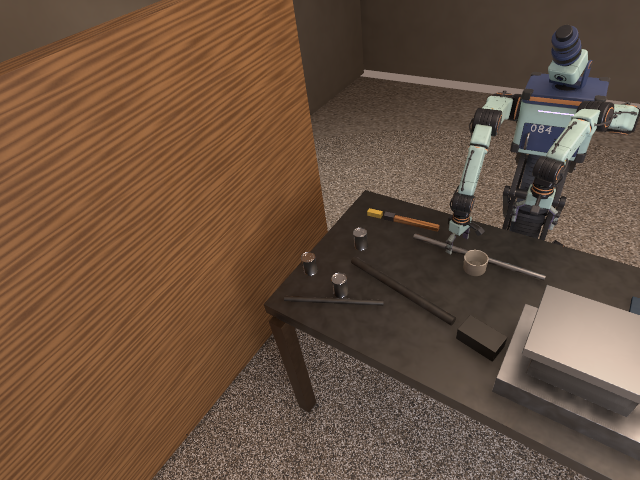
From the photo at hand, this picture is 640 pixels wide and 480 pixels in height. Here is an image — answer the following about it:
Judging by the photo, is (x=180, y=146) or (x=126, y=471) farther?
(x=126, y=471)

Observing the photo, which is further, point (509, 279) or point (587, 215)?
point (587, 215)

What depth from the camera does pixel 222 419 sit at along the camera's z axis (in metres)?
2.236

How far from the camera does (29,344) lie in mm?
1332

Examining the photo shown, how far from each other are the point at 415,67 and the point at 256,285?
155.36 inches

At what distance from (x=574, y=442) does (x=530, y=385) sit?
185 millimetres

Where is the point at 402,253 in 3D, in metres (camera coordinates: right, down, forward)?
(0.360, 0.059, 1.795)

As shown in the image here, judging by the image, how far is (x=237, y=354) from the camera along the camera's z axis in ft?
7.695

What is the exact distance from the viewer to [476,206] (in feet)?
10.580

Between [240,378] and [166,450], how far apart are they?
51.6 cm

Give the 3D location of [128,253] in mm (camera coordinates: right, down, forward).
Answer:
(-715, 50, 1536)

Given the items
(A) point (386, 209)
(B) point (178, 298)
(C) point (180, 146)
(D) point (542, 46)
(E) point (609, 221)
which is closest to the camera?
(C) point (180, 146)

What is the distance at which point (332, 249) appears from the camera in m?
1.868

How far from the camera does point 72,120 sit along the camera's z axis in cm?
123.0

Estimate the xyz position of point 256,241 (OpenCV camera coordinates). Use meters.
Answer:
(-0.335, 0.008, 2.166)

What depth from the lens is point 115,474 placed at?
183.5 centimetres

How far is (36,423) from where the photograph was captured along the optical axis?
1.439 meters

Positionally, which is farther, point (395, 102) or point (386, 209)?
point (395, 102)

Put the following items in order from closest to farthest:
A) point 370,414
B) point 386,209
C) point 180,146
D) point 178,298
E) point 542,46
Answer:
point 180,146 → point 178,298 → point 386,209 → point 370,414 → point 542,46

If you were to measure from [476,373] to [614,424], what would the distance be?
1.238 ft

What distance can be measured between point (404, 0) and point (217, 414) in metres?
4.610

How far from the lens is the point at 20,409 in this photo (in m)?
1.374

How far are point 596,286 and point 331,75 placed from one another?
13.029 feet
